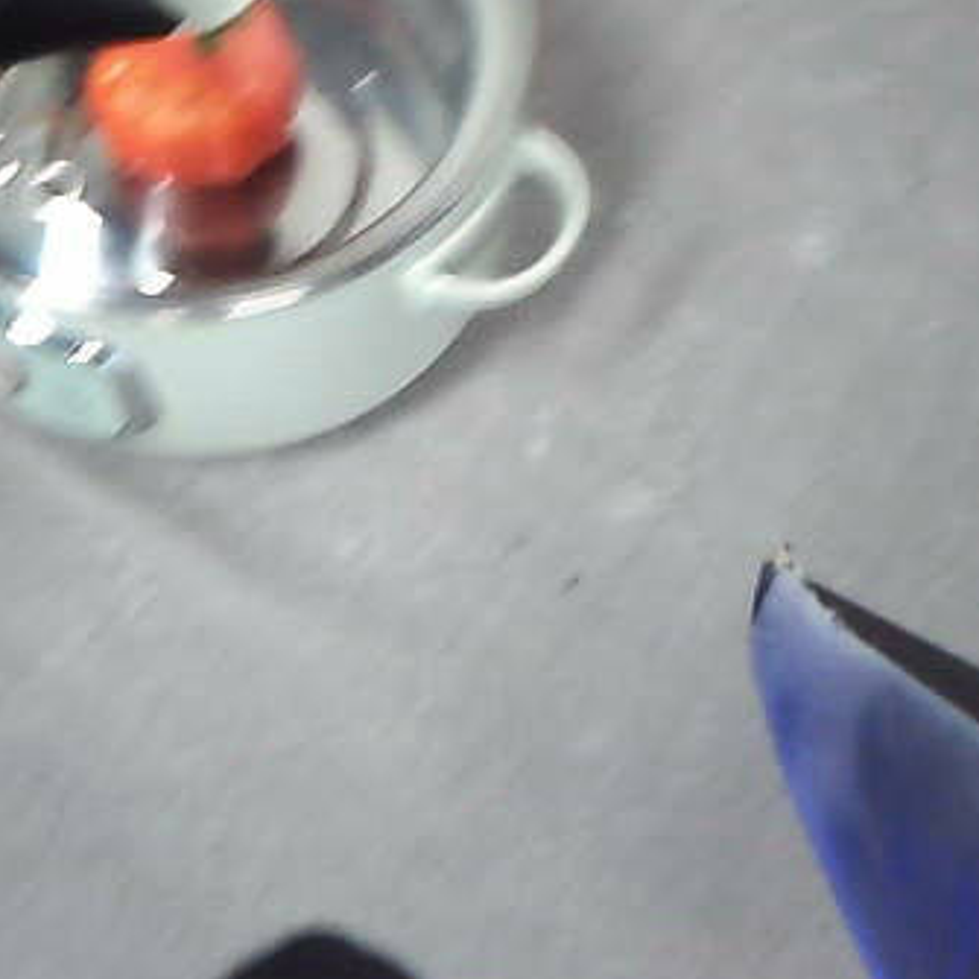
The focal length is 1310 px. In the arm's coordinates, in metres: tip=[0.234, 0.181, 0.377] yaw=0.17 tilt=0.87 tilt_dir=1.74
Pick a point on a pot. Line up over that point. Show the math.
Pot: pixel (244, 378)
Spot straight below the gripper: (282, 922)
Gap right in the image ≈ -0.015 m
Gap up in the image ≈ 0.160 m
Image right, in the arm's axes = (cos(yaw), sin(yaw)) = (cos(0.17), sin(0.17)) = (0.986, 0.169)
Image up, in the arm's axes = (-sin(yaw), cos(yaw)) = (-0.169, 0.986)
Move = gap right * image right + gap up * image up = -0.015 * (0.986, 0.169) + 0.160 * (-0.169, 0.986) = (-0.042, 0.155) m
Goal = tip + move = (0.234, 0.181) + (-0.042, 0.155) = (0.192, 0.336) m
Length of the move = sqrt((-0.042)^2 + 0.155^2) = 0.161 m
Lined up to begin with (within 0.02 m)? 0.161 >= 0.02, so no
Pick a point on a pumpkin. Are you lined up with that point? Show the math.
Pumpkin: pixel (194, 97)
Spot straight below the gripper: (282, 922)
Gap right in the image ≈ -0.037 m
Gap up in the image ≈ 0.266 m
Image right, in the arm's axes = (cos(yaw), sin(yaw)) = (cos(0.17), sin(0.17)) = (0.986, 0.169)
Image up, in the arm's axes = (-sin(yaw), cos(yaw)) = (-0.169, 0.986)
Move = gap right * image right + gap up * image up = -0.037 * (0.986, 0.169) + 0.266 * (-0.169, 0.986) = (-0.081, 0.256) m
Goal = tip + move = (0.234, 0.181) + (-0.081, 0.256) = (0.153, 0.437) m
Length of the move = sqrt((-0.081)^2 + 0.256^2) = 0.269 m
Lined up (within 0.02 m)? 0.269 >= 0.02, so no
